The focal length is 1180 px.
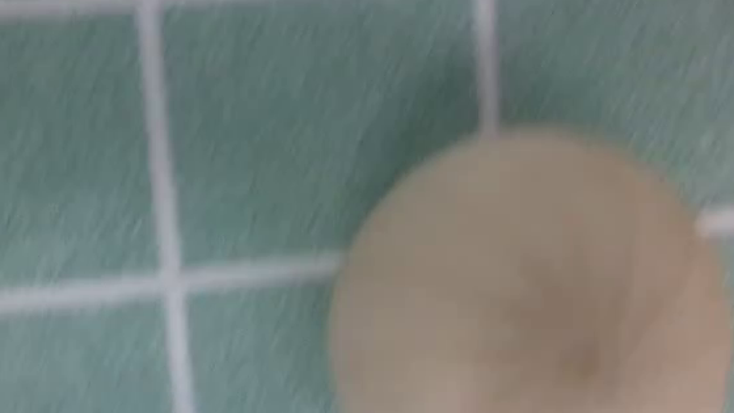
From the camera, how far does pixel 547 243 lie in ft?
0.47

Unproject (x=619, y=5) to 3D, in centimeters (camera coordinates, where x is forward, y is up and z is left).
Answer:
(17.8, 2.9, -3.6)

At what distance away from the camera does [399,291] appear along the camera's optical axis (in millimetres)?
148

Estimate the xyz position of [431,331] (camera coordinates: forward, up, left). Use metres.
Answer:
(0.144, -0.015, -0.008)

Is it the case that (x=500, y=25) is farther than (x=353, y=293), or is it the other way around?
(x=500, y=25)

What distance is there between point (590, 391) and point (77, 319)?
0.230 feet

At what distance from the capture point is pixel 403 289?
14.8 cm

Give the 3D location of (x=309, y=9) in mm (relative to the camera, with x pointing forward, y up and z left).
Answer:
(168, 28, 8)

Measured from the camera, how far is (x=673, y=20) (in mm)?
180

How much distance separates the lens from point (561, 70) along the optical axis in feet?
0.58

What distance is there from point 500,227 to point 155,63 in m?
0.05

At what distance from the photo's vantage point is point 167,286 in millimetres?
165

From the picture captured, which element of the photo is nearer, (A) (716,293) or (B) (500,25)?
(A) (716,293)

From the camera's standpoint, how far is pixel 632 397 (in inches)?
5.56

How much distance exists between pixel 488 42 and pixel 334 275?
4.0 centimetres

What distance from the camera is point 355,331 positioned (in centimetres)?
15.2

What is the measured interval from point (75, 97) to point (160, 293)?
0.03 meters

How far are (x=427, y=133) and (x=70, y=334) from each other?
59 millimetres

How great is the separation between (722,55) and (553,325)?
0.06 metres

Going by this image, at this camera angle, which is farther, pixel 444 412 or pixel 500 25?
pixel 500 25

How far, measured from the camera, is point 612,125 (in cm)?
17.8
